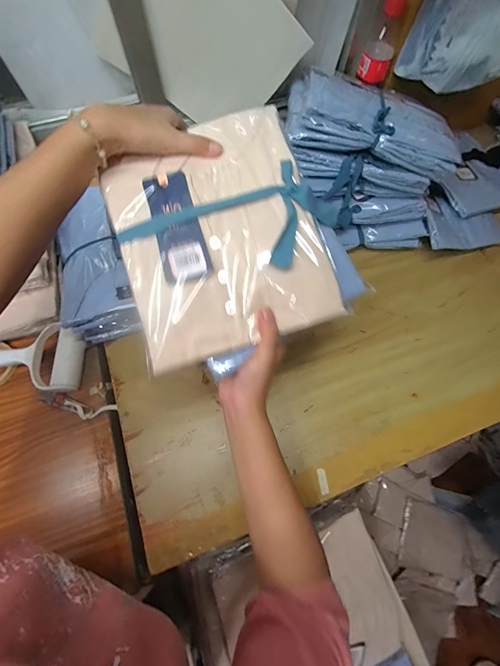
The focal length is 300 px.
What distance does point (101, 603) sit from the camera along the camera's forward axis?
0.28 m

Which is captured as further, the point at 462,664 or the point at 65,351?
the point at 462,664

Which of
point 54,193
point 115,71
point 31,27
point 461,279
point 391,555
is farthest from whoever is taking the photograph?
point 391,555

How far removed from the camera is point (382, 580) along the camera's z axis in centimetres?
47.6

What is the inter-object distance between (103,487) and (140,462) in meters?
0.06

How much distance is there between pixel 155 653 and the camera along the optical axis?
229 millimetres

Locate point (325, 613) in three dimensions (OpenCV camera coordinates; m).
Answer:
(0.069, 0.257, 0.273)

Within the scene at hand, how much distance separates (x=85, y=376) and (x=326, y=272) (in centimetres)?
42.6

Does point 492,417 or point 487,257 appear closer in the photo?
point 492,417

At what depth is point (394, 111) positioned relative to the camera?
46.7 cm

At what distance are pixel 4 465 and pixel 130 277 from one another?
401 millimetres

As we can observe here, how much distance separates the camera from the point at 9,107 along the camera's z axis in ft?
1.60

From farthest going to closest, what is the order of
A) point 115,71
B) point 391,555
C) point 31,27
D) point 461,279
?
1. point 391,555
2. point 461,279
3. point 115,71
4. point 31,27

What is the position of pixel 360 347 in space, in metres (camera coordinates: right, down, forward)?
(0.195, 0.026, 0.525)

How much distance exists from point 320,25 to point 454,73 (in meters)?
0.24

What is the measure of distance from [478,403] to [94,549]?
0.63 m

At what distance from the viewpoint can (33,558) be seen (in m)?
0.26

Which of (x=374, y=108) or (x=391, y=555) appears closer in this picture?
(x=374, y=108)

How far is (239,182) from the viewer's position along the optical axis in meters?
0.32

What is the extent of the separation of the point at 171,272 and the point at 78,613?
0.32 meters

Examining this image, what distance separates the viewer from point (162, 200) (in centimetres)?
31.2

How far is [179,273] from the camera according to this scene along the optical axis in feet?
0.99

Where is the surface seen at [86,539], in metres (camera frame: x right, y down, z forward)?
(-0.235, 0.297, 0.427)
